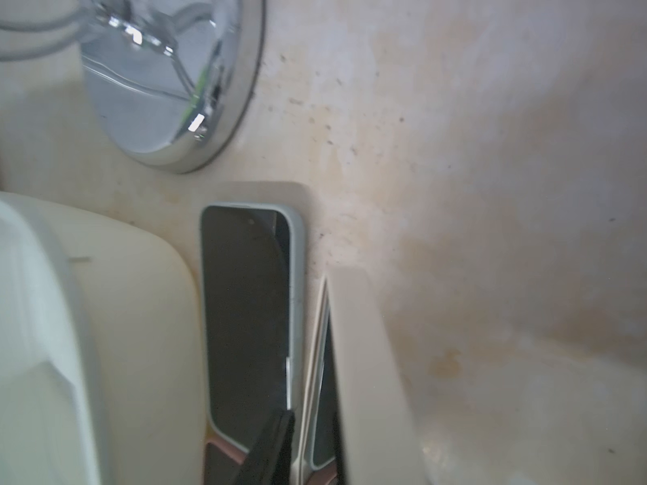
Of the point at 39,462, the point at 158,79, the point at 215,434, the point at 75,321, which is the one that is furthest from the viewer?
the point at 39,462

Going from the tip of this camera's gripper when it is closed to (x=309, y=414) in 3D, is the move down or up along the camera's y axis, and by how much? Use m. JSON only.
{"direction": "down", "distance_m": 0.041}

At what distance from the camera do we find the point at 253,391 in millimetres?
170

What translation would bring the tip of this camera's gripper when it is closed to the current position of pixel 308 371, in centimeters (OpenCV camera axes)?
(-1.2, 1.6, 6.3)

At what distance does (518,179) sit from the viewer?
9.9 centimetres

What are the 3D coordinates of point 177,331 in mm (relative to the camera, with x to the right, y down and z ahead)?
(-87, 50, 162)

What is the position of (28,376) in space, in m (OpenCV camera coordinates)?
(-0.364, 0.155, 0.337)

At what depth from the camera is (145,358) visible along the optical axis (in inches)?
5.53

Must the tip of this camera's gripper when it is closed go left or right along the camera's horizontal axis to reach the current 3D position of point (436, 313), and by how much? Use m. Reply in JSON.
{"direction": "right", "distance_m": 0.047}

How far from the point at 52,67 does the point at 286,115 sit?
0.936 ft

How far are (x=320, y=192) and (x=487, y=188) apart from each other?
0.07 metres

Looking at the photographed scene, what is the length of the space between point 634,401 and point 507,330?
4.1cm

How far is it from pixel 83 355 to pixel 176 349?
50 mm

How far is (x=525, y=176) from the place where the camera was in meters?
0.10

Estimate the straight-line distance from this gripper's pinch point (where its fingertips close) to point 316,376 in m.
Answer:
0.06

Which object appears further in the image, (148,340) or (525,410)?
(148,340)

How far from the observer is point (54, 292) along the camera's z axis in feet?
0.38

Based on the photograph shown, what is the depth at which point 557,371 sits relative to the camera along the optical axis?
0.10m

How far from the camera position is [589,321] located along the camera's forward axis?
9.2cm

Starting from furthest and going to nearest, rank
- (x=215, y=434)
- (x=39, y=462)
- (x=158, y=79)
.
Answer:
1. (x=39, y=462)
2. (x=215, y=434)
3. (x=158, y=79)

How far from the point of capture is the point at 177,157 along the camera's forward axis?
16.8 centimetres

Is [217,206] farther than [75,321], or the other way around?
[217,206]

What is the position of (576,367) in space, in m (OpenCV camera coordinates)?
(0.092, 0.043, 0.095)

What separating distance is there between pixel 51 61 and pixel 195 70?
9.36 inches

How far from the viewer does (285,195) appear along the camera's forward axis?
0.15 meters
